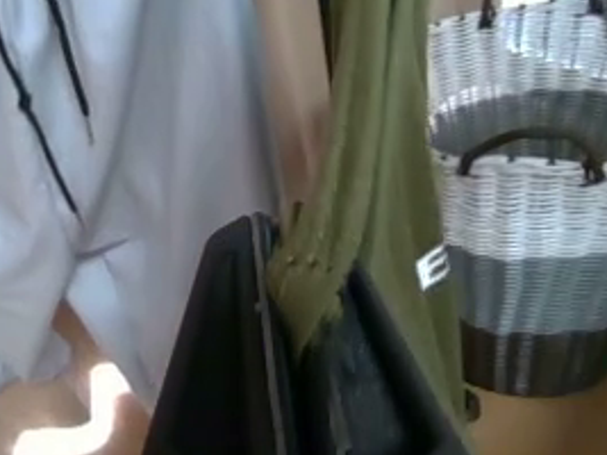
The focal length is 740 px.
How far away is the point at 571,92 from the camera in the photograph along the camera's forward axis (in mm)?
1070

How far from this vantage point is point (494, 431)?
3.478 ft

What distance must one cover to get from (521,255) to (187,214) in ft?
1.47

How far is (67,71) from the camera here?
1.427ft

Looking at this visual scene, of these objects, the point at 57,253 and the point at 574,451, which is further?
the point at 574,451

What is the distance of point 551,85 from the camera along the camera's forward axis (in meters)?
1.07

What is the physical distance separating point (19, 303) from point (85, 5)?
0.32 m

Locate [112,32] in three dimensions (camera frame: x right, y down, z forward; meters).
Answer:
(-0.106, -0.107, 0.402)

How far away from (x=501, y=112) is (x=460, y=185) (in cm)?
32.2

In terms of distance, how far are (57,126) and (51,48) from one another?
0.210 ft

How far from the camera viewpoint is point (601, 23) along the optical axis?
997mm

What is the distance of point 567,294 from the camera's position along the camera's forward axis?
912 mm

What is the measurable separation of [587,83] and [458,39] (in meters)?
0.19

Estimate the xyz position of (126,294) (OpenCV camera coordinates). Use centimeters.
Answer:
(-16.6, 6.1, 66.9)

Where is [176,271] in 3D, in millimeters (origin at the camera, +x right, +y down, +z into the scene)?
(-110, 37, 617)

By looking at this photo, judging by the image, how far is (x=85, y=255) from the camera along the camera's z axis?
0.62 meters

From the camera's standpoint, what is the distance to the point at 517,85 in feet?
3.54

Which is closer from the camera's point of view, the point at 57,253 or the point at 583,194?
the point at 57,253

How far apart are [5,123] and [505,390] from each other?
0.81 meters

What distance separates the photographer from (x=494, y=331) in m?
0.98
